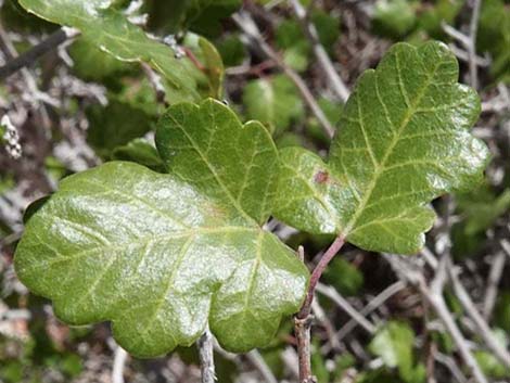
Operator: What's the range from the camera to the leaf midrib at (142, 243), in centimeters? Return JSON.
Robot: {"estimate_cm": 16.8}
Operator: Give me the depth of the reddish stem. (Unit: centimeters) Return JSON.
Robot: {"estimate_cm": 17.1}
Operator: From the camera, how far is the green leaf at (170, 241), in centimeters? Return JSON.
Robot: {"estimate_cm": 17.0}
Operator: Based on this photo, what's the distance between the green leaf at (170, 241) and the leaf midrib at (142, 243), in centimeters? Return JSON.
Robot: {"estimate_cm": 0.3}
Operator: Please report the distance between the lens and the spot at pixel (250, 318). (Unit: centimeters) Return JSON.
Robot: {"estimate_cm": 16.6}
